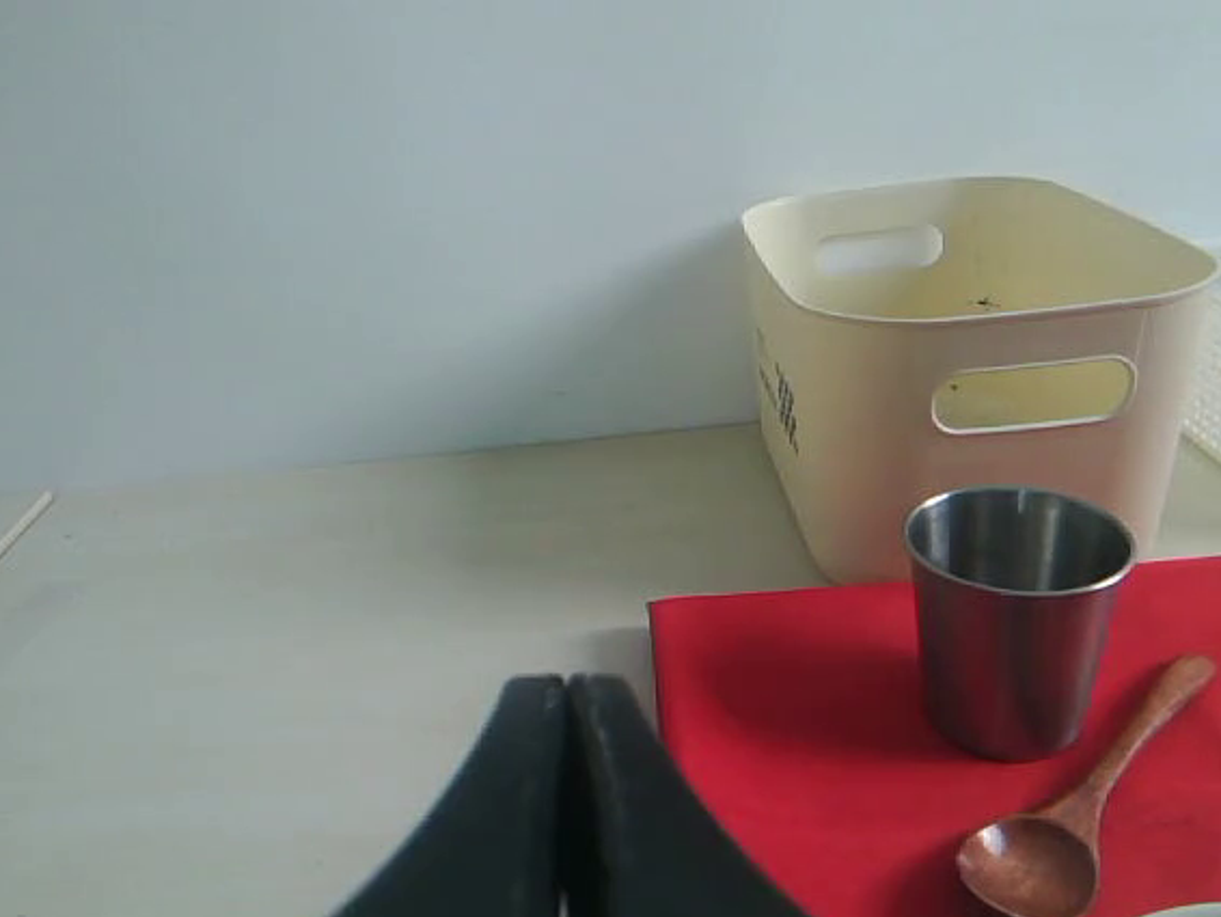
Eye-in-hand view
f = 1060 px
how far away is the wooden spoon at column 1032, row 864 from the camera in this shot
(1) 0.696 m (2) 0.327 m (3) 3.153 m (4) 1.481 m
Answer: 2
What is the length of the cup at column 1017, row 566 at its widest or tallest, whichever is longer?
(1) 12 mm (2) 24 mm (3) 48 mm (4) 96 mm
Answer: 4
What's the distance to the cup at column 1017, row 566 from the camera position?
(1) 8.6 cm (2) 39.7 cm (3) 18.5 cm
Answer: 2
